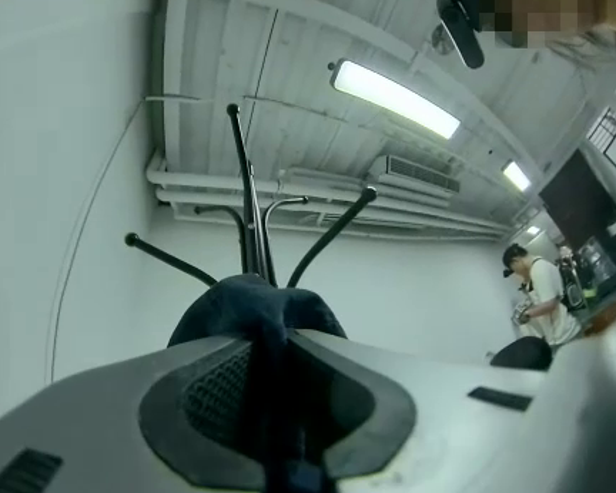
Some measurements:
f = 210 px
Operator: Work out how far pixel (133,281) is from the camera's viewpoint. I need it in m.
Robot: 1.104 m
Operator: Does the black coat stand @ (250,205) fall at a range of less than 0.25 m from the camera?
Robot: no
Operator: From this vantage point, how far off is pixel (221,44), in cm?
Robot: 91.6 cm
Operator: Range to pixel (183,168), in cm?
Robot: 159.2 cm
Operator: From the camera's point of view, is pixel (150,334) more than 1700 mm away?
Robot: no
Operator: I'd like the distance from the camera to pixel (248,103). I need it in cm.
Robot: 129.7 cm
